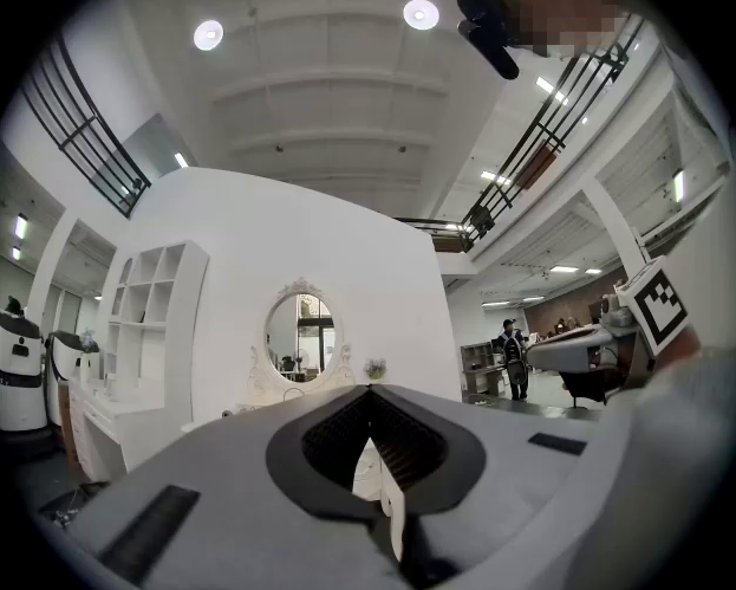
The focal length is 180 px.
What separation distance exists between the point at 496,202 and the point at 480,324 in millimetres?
2988

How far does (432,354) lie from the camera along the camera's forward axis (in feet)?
3.703

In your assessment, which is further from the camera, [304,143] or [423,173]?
[423,173]

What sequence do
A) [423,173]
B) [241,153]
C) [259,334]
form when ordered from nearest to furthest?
1. [259,334]
2. [241,153]
3. [423,173]

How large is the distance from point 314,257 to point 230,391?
1106 mm

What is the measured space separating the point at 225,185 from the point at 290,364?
6.843ft

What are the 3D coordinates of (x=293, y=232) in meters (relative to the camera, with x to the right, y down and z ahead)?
(-0.606, -0.510, 1.340)

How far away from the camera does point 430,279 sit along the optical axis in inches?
52.00

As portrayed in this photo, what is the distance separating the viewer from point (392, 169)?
4245 mm

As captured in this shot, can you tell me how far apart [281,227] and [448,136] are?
452.3cm

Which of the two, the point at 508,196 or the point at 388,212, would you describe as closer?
the point at 508,196

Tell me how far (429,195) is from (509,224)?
9.804ft

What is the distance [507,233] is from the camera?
2.521 meters

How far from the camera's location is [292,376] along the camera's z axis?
1.008 m

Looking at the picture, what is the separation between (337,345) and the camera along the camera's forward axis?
1.061 m

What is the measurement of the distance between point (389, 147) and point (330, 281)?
14.494 ft

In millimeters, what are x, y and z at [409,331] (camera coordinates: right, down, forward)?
(278, 247, 1164)

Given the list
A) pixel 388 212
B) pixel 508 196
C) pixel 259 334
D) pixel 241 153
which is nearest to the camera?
pixel 259 334

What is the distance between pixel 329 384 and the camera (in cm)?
98.3

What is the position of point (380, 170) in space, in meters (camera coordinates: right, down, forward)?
(0.355, -3.405, 4.272)

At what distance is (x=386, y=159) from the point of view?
13.015 ft

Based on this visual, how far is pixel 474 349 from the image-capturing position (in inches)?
156.78
